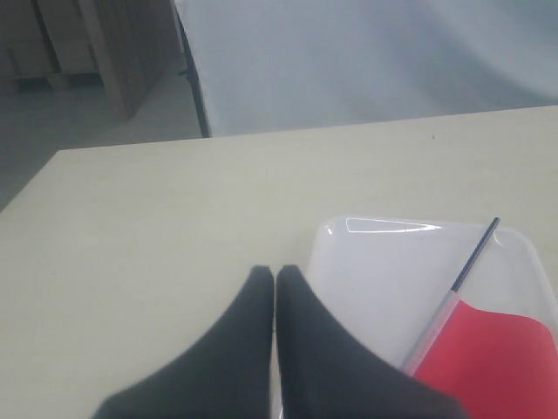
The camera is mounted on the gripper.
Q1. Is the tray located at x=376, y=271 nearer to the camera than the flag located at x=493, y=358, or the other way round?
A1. flag

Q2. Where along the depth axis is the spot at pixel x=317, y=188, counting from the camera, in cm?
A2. 52.0

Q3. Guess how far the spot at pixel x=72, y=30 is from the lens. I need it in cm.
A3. 294.9

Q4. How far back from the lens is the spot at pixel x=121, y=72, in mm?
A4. 2716

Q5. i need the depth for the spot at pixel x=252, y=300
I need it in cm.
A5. 9.3

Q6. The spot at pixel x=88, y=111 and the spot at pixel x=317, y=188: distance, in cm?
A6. 275.0

